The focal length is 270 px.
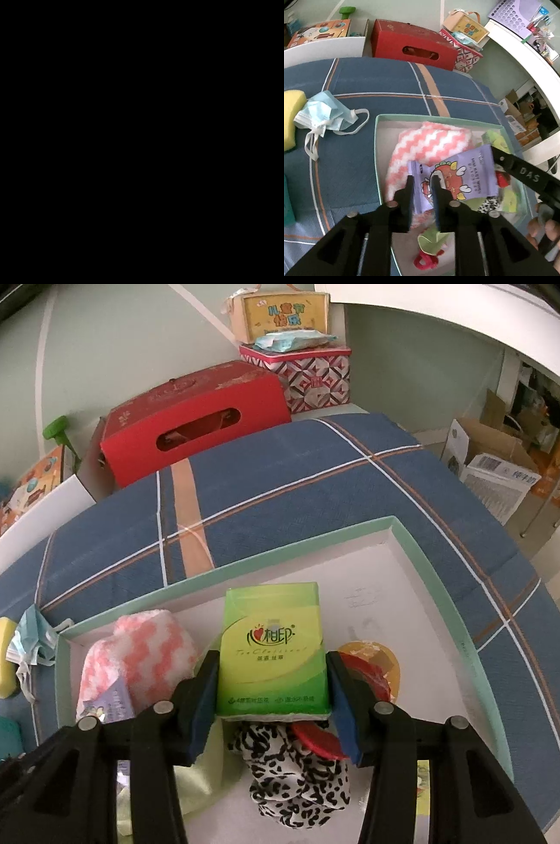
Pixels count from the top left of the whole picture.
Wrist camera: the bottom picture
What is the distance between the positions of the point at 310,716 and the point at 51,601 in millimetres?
309

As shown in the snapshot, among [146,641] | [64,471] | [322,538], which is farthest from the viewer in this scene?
[64,471]

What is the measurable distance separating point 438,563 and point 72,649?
1.053 feet

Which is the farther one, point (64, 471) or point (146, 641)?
point (64, 471)

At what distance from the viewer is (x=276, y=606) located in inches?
4.67

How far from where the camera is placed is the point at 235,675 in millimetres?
102

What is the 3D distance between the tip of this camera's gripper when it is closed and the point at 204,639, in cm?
7.4

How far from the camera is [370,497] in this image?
0.783 feet

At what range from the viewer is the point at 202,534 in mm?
240

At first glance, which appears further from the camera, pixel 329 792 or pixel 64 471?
pixel 64 471

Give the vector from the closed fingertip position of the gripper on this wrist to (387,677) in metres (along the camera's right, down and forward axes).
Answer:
(0.068, 0.017, 0.011)

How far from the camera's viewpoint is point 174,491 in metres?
0.287

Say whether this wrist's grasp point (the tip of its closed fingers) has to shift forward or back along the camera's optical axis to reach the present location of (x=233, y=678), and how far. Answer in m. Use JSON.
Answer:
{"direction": "back", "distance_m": 0.024}

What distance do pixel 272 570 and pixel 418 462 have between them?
0.224 metres

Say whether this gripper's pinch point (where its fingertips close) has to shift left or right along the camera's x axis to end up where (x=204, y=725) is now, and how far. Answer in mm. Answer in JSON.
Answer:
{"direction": "left", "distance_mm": 22}

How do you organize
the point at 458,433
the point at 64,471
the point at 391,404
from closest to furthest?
the point at 64,471 < the point at 458,433 < the point at 391,404

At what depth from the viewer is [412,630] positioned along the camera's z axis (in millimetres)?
166

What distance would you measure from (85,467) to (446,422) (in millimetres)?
1391

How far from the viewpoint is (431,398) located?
83.0 centimetres

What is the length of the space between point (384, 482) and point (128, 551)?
0.272 meters

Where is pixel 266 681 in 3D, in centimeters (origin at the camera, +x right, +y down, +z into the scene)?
(-0.5, 4.7, 9.9)

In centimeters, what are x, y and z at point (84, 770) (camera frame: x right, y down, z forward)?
(-5.1, 5.2, 3.8)

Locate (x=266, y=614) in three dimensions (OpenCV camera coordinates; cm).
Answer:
(-0.6, 2.3, 11.7)

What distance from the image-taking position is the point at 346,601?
184 mm

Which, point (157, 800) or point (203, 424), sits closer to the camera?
point (157, 800)

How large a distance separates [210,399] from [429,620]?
44.4 centimetres

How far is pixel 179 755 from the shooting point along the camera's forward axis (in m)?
0.058
